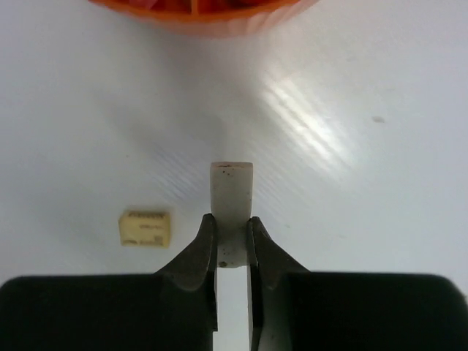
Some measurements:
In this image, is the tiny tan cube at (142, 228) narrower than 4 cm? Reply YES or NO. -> YES
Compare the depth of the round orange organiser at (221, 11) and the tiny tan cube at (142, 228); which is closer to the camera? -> round orange organiser
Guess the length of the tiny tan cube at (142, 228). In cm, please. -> 3.4
